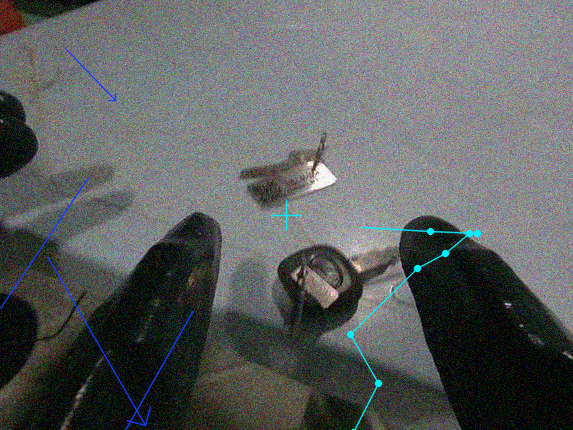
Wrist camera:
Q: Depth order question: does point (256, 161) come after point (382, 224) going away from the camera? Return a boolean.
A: true
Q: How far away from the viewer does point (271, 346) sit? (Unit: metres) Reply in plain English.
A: The depth is 0.151m.
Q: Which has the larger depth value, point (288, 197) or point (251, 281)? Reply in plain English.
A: That's point (288, 197).
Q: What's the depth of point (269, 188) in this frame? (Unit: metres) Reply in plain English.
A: Close to 0.205m.
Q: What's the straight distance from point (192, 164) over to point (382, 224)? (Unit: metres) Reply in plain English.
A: Best guess: 0.116m.
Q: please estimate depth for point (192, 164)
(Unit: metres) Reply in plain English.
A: Somewhere near 0.217m.
